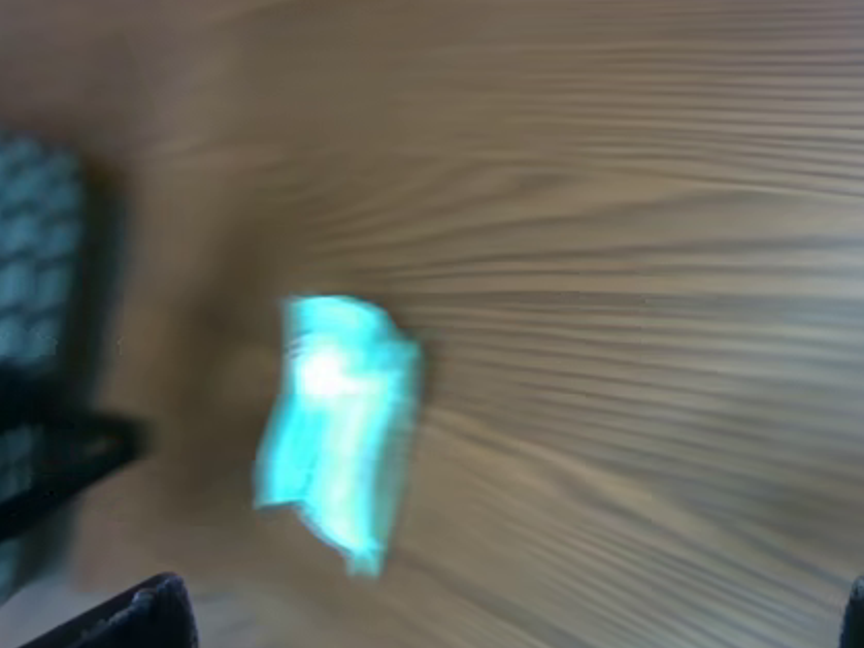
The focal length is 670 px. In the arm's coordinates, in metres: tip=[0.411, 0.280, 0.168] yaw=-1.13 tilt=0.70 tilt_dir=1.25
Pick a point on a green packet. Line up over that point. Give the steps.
Green packet: pixel (335, 452)
Going straight down, the gripper lands at: (765, 478)
Offset right in the image: about -0.192 m
Offset up in the image: about 0.001 m
Image right, in the arm's axes = (cos(yaw), sin(yaw)) = (cos(-1.13), sin(-1.13)) = (0.427, -0.904)
Image up, in the arm's axes = (-sin(yaw), cos(yaw)) = (0.904, 0.427)
Move = offset right * image right + offset up * image up = -0.192 * (0.427, -0.904) + 0.001 * (0.904, 0.427) = (-0.081, 0.174) m
Target = tip + move = (0.411, 0.280) + (-0.081, 0.174) = (0.330, 0.454) m
Distance to move = sqrt((-0.081)^2 + 0.174^2) = 0.192 m
Lined up to begin with (within 0.02 m)? 0.192 >= 0.02, so no
